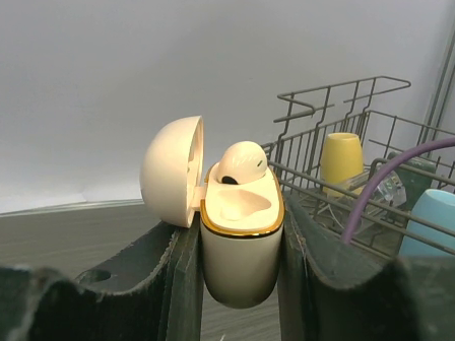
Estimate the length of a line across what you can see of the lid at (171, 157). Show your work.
Actual size ≈ 2.8 cm
Opposite edges: (168, 223), (173, 121)
Size in the image = sqrt((173 - 168)^2 + (223 - 121)^2) = 102 px
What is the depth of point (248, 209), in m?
0.112
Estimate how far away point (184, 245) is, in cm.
9.7
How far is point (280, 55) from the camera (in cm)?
75.9
